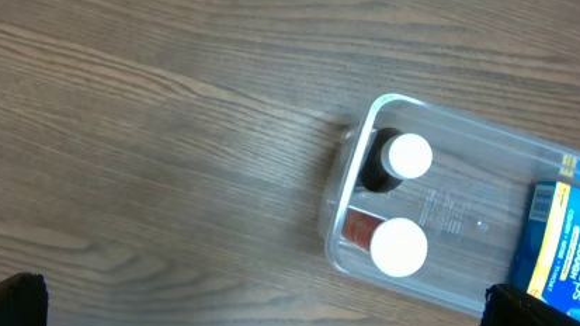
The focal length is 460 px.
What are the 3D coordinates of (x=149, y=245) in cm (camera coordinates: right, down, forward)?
(-12.3, 7.1, 39.4)

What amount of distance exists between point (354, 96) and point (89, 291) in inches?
11.42

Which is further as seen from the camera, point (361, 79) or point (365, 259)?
point (361, 79)

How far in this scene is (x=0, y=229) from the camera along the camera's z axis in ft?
1.24

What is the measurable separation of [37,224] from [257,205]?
7.49 inches

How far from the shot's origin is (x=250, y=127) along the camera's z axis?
16.06 inches

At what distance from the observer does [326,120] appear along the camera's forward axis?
0.42m

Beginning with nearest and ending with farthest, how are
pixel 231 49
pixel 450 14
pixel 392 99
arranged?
1. pixel 392 99
2. pixel 231 49
3. pixel 450 14

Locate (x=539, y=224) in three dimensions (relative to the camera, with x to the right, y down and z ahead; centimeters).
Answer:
(21.6, 5.2, 41.0)

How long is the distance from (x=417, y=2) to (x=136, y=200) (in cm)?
31.7

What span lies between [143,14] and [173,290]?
0.803 feet

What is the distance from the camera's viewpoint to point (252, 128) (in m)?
0.41

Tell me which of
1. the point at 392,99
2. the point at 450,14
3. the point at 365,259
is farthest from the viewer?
the point at 450,14

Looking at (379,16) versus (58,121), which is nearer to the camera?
(58,121)

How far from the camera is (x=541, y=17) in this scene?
1.477 ft

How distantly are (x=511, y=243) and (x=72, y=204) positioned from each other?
0.40 meters

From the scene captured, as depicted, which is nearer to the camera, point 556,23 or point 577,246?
point 577,246

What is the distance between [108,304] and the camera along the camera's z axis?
1.274 feet

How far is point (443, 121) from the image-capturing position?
1.244 feet

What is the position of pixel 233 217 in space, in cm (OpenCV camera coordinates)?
(-5.0, 4.7, 40.5)

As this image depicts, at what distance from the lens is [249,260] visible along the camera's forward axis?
40.6 centimetres

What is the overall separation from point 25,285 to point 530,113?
1.513 feet

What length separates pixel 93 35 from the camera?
0.39 meters
